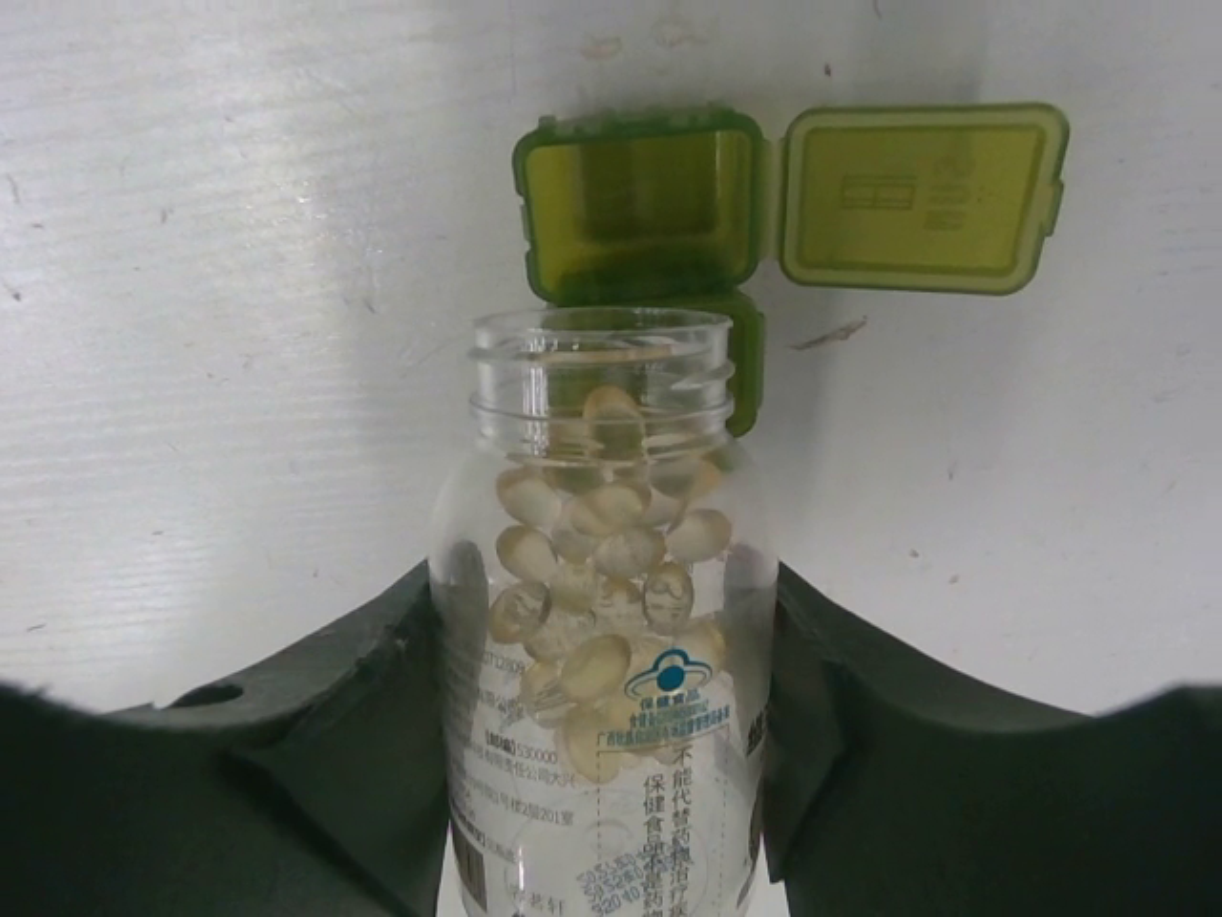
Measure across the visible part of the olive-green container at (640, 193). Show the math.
Actual span ≈ 8.3 cm
Edge pixels: (528, 271), (1036, 268)
Span in the image = √((1036 - 528)² + (271 - 268)²) = 508 px
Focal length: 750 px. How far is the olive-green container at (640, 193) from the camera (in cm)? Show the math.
Depth = focal length · actual span / span in the image = 750 · 8.3 / 508 = 12.3 cm
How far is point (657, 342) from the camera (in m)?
0.093
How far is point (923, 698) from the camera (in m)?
0.072
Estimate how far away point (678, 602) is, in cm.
9.5
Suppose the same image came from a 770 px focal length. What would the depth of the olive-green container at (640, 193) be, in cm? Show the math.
Depth = focal length · actual span / span in the image = 770 · 8.3 / 508 = 12.6 cm
